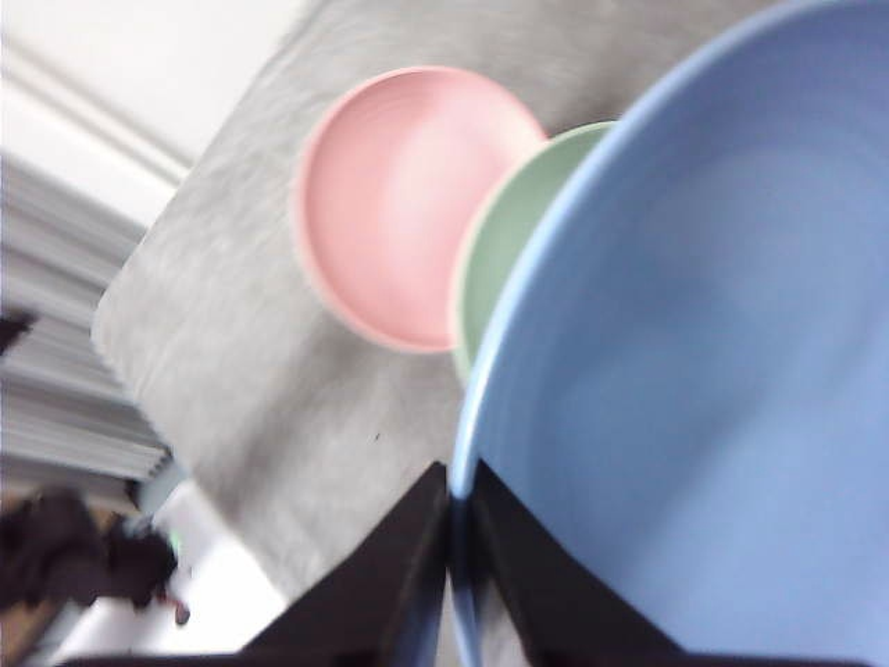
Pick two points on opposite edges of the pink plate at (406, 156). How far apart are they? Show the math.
Real size ≈ 18.8 cm
Opposite edges: (345, 320), (457, 70)
Apparent size = sqrt((457 - 345)^2 + (320 - 70)^2) = 274 px
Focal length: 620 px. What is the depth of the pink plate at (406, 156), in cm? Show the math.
Distance = focal length * real size / apparent size = 620 * 18.8 / 274 = 42.5 cm
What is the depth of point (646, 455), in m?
0.146
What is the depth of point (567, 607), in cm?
7.3
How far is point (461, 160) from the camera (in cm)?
46.7
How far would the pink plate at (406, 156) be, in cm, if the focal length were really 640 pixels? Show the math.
Distance = focal length * real size / apparent size = 640 * 18.8 / 274 = 43.9 cm
